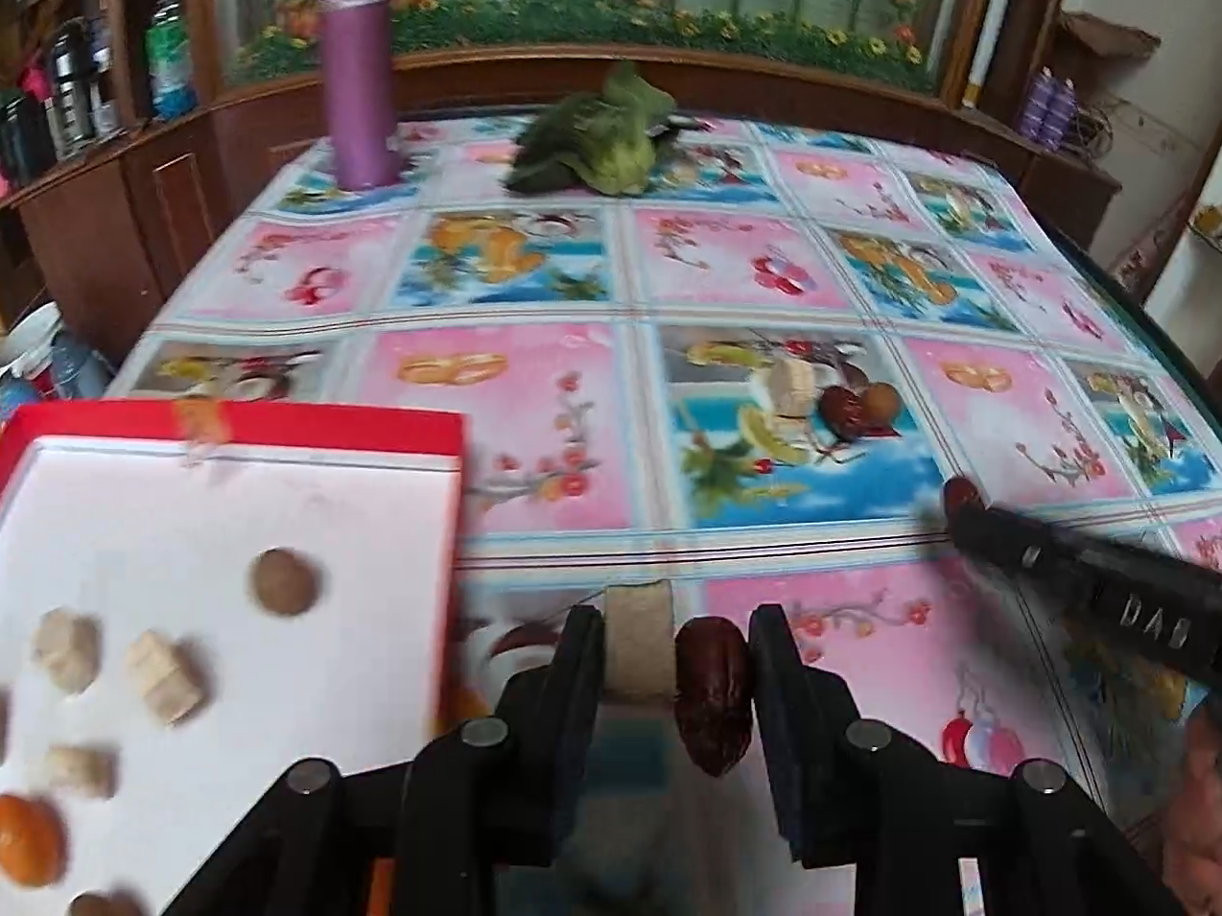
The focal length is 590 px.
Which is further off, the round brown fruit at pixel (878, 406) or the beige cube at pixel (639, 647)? The round brown fruit
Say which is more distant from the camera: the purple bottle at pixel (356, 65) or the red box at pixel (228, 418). The purple bottle
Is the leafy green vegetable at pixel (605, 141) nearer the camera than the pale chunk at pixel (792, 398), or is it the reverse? The pale chunk
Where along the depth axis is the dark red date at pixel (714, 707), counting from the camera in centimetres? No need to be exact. About 10 cm
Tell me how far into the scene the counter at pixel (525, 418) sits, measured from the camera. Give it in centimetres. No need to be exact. About 24 cm
